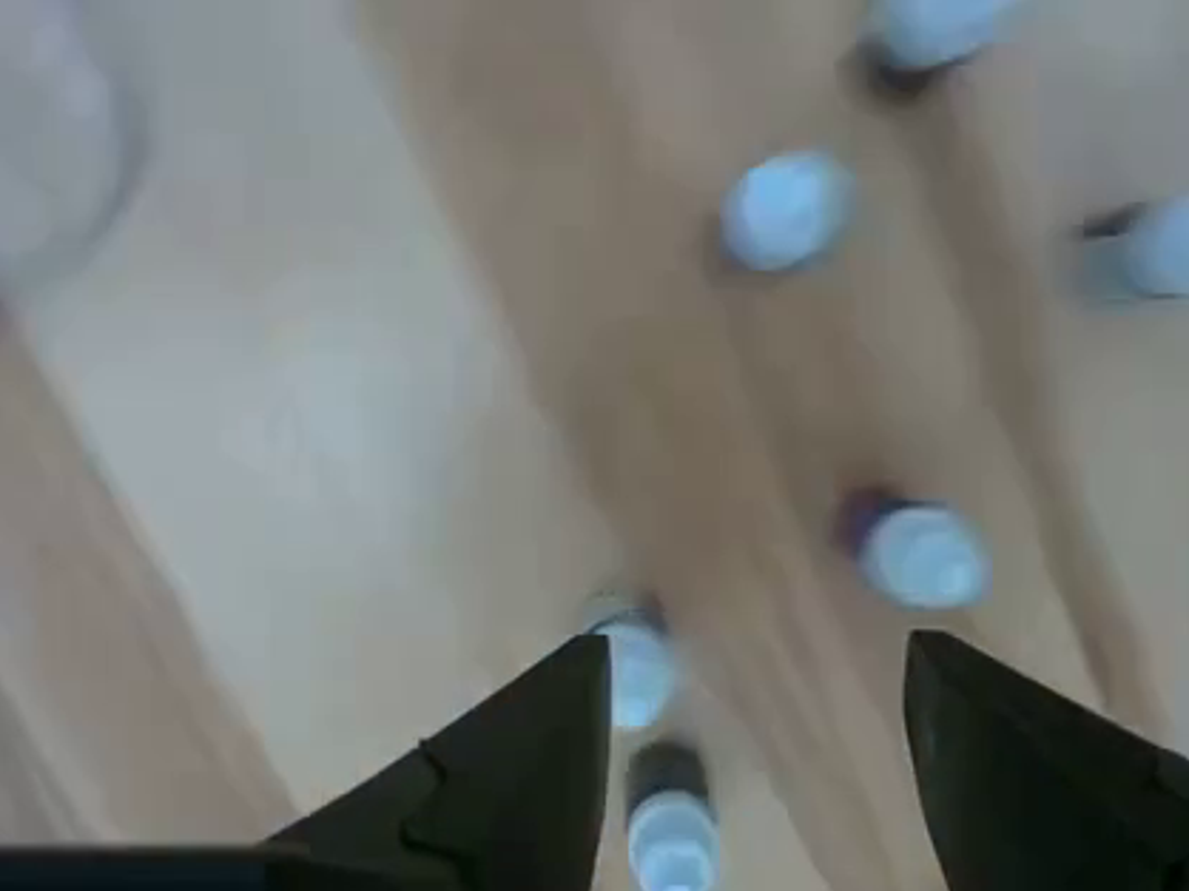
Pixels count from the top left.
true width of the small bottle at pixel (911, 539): 0.020 m
